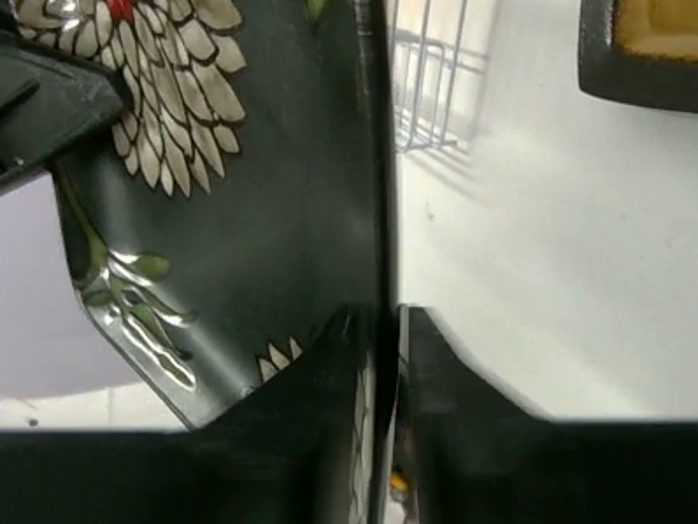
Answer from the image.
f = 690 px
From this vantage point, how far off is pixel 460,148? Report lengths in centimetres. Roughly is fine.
53 centimetres
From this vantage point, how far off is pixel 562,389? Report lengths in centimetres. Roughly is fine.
43 centimetres
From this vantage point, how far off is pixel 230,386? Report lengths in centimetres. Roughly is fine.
22 centimetres
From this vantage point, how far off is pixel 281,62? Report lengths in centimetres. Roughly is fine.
16 centimetres
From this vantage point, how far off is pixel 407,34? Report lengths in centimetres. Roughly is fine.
61 centimetres
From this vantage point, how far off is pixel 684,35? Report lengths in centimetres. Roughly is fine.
32 centimetres
